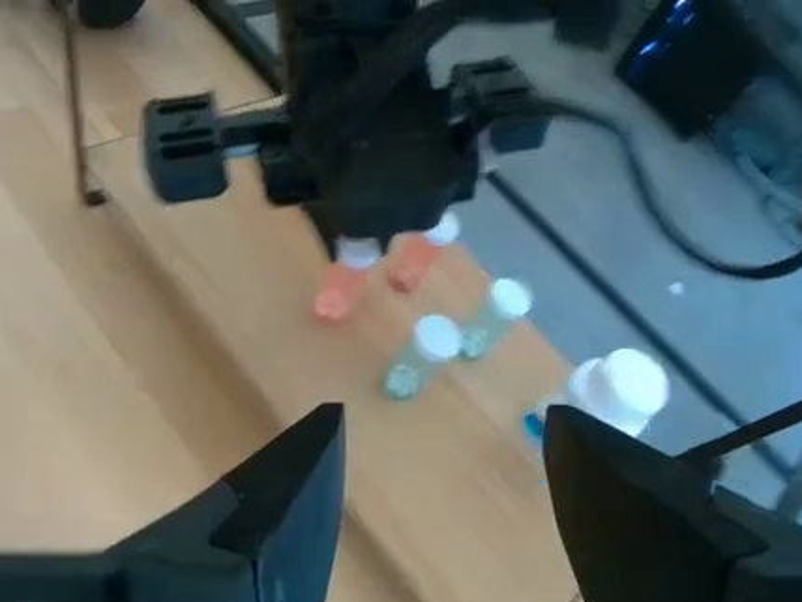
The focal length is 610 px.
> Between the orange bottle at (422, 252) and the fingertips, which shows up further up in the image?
the orange bottle at (422, 252)
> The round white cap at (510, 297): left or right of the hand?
right
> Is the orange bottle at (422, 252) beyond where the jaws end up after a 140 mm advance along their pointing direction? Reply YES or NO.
YES
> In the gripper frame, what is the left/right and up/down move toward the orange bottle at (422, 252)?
right: 1.1 cm / down: 3.1 cm
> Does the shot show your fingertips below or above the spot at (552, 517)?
above
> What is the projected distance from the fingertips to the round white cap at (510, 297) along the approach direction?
25.2 cm
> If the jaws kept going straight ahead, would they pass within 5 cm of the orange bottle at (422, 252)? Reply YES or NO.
YES
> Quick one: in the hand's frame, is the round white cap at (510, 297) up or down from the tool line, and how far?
down: 5.1 cm
